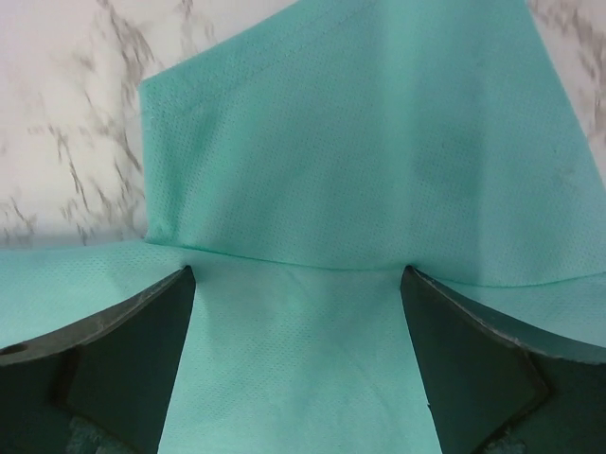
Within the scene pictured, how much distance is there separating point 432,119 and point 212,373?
0.14 metres

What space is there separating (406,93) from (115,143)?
121 millimetres

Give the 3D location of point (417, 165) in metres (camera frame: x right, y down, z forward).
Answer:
(0.045, -0.024, 0.144)

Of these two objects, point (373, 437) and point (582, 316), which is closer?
point (582, 316)

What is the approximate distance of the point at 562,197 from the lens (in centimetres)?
13.9

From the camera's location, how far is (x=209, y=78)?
0.476 feet

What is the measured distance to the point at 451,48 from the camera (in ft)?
0.45

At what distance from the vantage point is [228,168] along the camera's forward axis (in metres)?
0.15

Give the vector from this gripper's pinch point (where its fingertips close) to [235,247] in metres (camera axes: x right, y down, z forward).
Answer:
(-0.026, -0.013, 0.005)

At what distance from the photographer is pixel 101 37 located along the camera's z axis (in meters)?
0.15

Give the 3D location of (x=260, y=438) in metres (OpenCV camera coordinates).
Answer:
(-0.018, 0.096, 0.168)

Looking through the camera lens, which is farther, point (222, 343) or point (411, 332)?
point (222, 343)

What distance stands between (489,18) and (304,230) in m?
0.10

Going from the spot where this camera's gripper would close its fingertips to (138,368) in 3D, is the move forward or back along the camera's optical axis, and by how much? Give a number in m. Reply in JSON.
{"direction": "back", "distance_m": 0.049}

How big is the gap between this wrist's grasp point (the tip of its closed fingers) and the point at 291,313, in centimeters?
1.8

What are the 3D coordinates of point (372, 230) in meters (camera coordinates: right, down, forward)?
(0.028, 0.001, 0.147)

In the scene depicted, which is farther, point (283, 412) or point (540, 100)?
point (283, 412)

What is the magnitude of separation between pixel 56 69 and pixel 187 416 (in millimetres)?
162

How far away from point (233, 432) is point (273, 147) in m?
0.13

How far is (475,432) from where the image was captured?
8.8 centimetres

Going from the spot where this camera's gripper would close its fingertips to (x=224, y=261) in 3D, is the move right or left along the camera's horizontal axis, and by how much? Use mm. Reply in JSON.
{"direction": "left", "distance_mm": 30}

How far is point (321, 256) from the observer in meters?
0.15

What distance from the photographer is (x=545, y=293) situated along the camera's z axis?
146 millimetres

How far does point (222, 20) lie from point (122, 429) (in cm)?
14.3

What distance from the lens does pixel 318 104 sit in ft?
0.47
